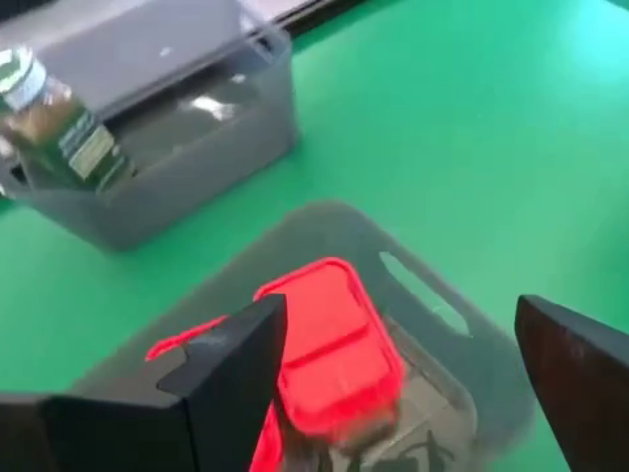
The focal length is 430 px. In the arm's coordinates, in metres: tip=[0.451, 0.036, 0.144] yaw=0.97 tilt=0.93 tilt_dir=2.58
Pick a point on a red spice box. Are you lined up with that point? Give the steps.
Red spice box: pixel (326, 348)
Spot straight below the gripper: (387, 376)
Offset right in the image ≈ -0.022 m
Offset up in the image ≈ 0.011 m
Image right, in the arm's axes = (cos(yaw), sin(yaw)) = (cos(0.97), sin(0.97)) = (0.565, 0.825)
Image up, in the arm's axes = (-sin(yaw), cos(yaw)) = (-0.825, 0.565)
Move = offset right × image right + offset up × image up = -0.022 × (0.565, 0.825) + 0.011 × (-0.825, 0.565) = (-0.022, -0.012) m
New position = tip + move = (0.451, 0.036) + (-0.022, -0.012) = (0.429, 0.024) m
Distance to move = √((-0.022)² + (-0.012)²) = 0.025 m
Lined up (within 0.02 m)? 0.025 ≥ 0.02, so no
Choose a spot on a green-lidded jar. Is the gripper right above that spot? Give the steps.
Green-lidded jar: pixel (41, 118)
Spot straight below the gripper: (387, 376)
Offset right in the image ≈ -0.203 m
Offset up in the image ≈ 0.159 m
Image right, in the arm's axes = (cos(yaw), sin(yaw)) = (cos(0.97), sin(0.97)) = (0.565, 0.825)
Image up, in the arm's axes = (-sin(yaw), cos(yaw)) = (-0.825, 0.565)
Move = offset right × image right + offset up × image up = -0.203 × (0.565, 0.825) + 0.159 × (-0.825, 0.565) = (-0.246, -0.078) m
New position = tip + move = (0.451, 0.036) + (-0.246, -0.078) = (0.205, -0.042) m
Distance to move = √((-0.246)² + (-0.078)²) = 0.258 m
Lined up (within 0.02 m)? 0.258 ≥ 0.02, so no
